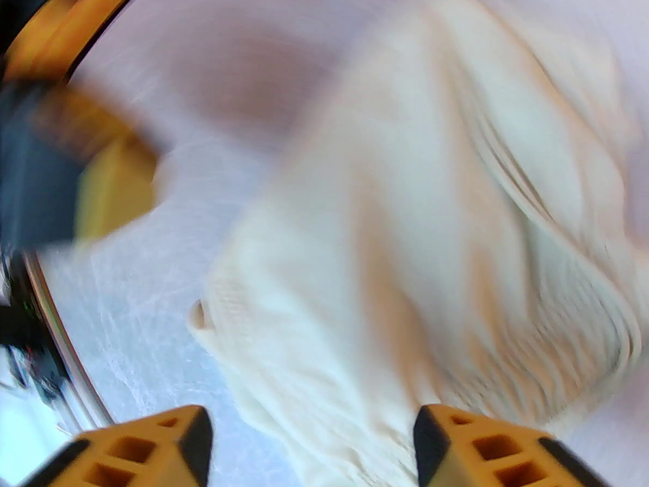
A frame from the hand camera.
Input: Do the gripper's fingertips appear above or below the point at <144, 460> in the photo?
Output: The gripper's fingertips appear above the point at <144, 460> in the photo.
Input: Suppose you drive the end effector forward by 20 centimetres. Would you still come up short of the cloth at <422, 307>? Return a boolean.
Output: false
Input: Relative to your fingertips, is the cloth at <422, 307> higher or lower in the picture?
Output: The cloth at <422, 307> is higher in the picture.
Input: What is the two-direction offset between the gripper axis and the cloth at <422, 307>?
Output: Shift 6.1 centimetres right and 3.4 centimetres down.
